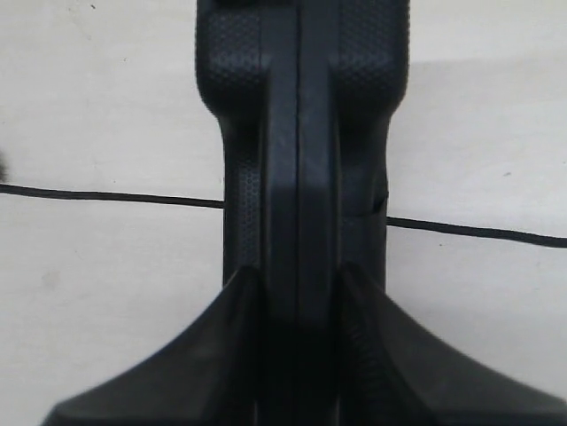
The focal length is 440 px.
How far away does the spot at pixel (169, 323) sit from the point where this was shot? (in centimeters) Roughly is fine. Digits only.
34
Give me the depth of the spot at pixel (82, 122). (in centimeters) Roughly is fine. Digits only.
37
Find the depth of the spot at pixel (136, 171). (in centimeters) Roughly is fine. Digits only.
36
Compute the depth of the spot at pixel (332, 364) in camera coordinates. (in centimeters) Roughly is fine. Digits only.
10
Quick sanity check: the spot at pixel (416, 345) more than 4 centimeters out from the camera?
yep
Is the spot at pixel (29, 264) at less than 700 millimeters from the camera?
yep
